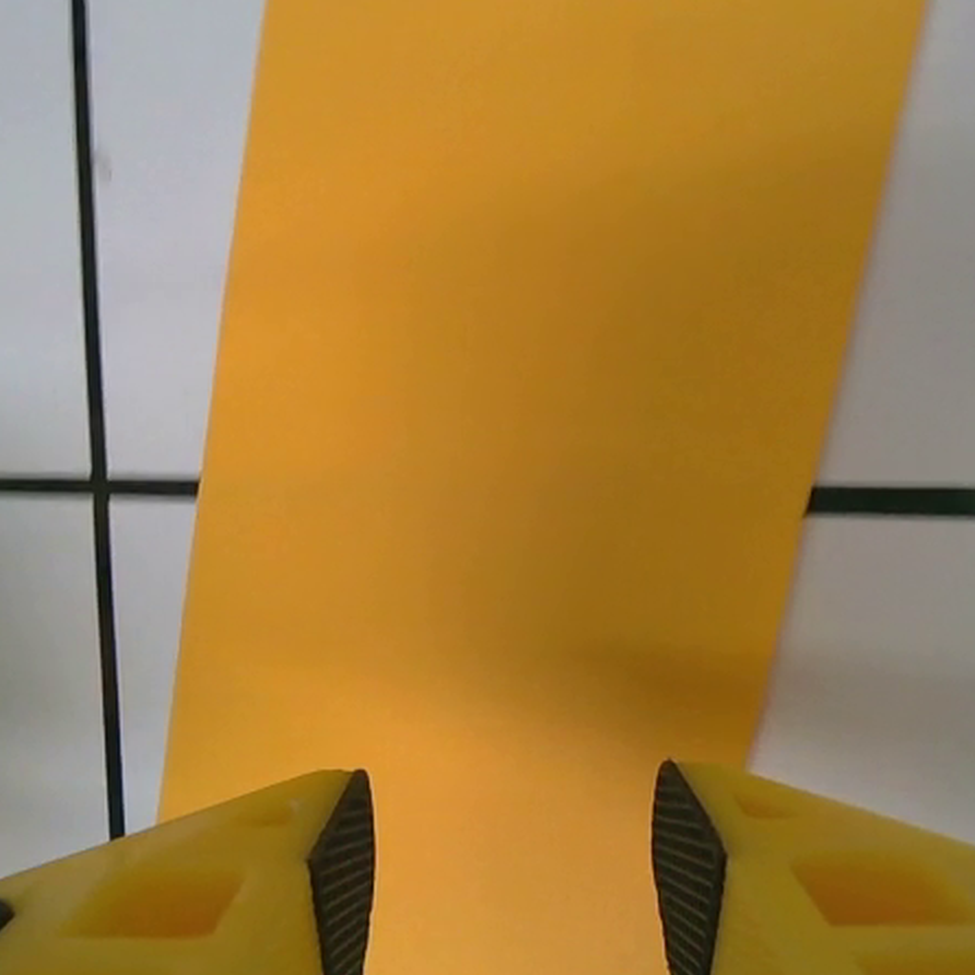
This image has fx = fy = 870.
1. Measure how far the paper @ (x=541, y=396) sits above or below the gripper's centerline in the wrist view.
Jog 3.0 cm up.
2. Relative to the gripper, how far over to the left or right is the paper?
For the paper: 0.4 cm to the right.
3. find the forward offset of the paper from the fingertips along the gripper's axis
4.8 cm in the pointing direction.
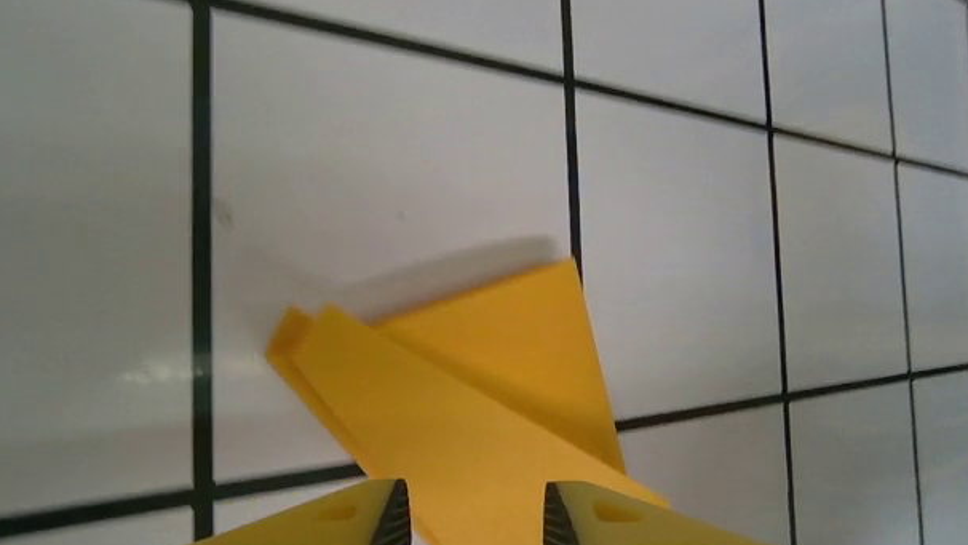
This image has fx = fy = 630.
4. find the forward offset of the paper plane @ (x=472, y=403) from the fingertips along the gripper's axis
5.1 cm in the pointing direction.
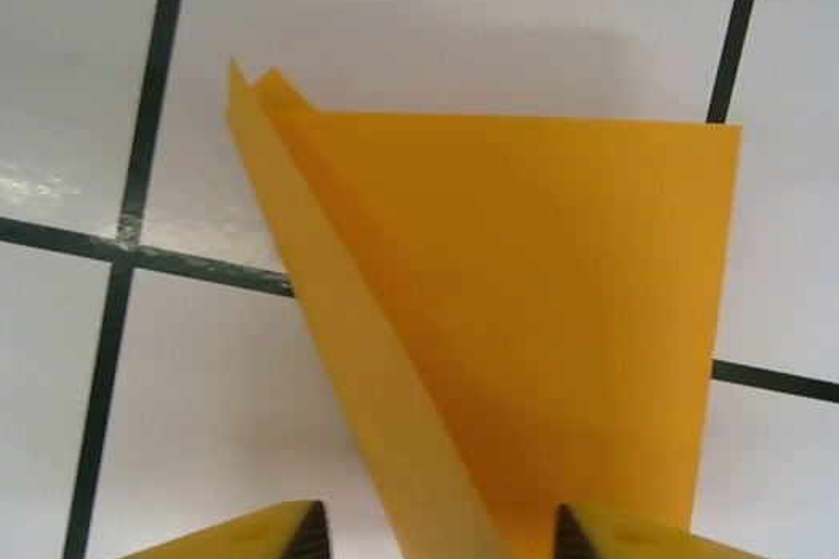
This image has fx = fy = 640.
5. find the forward offset of the paper @ (x=564, y=281) from the fingertips along the gripper's axis
3.5 cm in the pointing direction.
